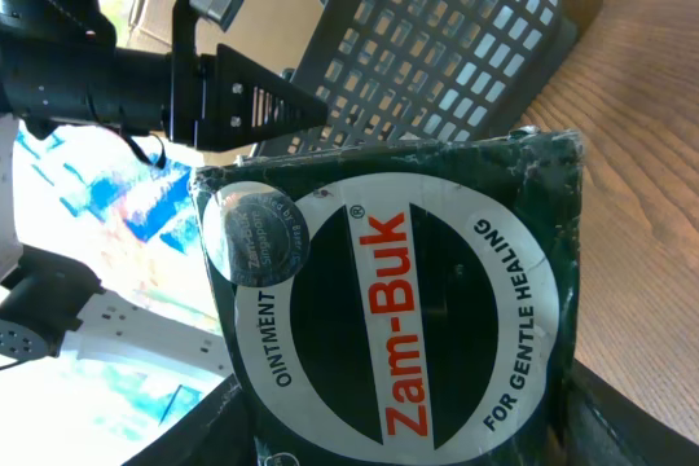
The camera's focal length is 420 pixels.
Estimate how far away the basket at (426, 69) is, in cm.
49.7
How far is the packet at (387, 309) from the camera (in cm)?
7.2
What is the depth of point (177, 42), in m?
0.272
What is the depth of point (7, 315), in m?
0.385
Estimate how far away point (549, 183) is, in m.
0.067
